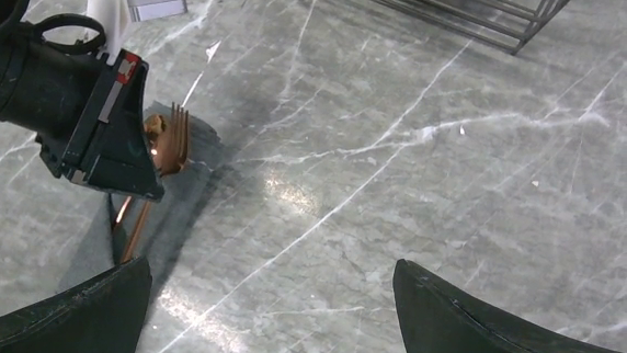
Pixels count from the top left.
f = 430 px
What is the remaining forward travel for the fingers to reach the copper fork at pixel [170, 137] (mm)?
Looking down the gripper's axis, the fingertips are behind the copper fork at pixel [170, 137] by 227 mm.
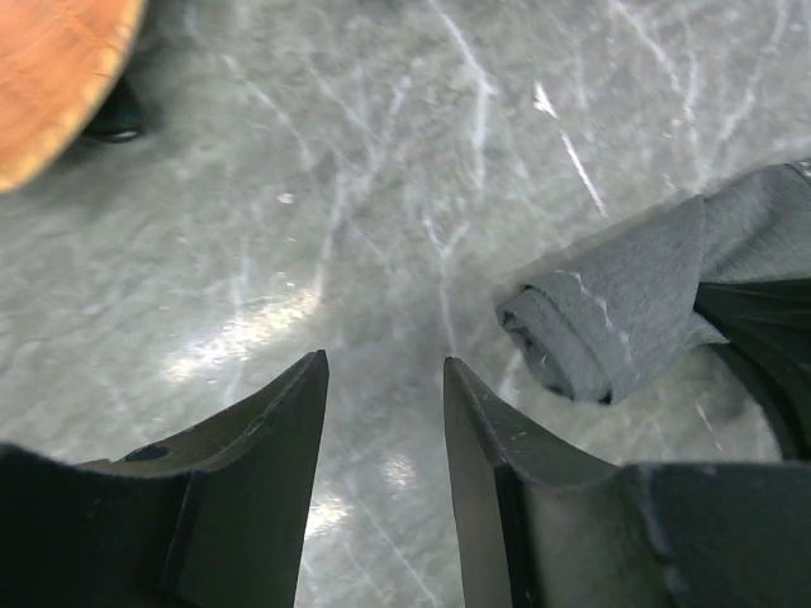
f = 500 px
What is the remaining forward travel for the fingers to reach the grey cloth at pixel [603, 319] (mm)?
Looking down the gripper's axis, the fingertips are behind the grey cloth at pixel [603, 319] by 85 mm.
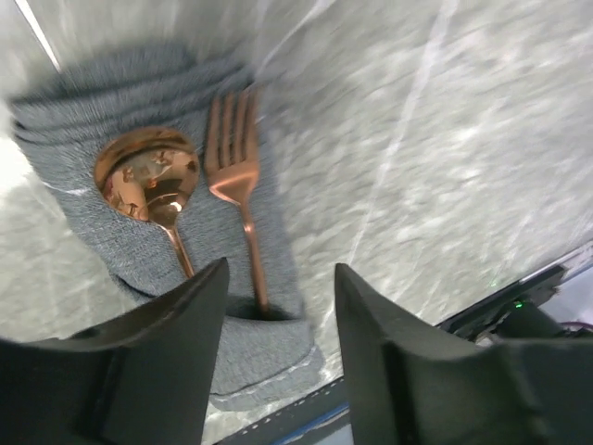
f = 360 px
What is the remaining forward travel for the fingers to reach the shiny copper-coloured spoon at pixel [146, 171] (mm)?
Looking down the gripper's axis, the fingertips are behind the shiny copper-coloured spoon at pixel [146, 171] by 19 mm.
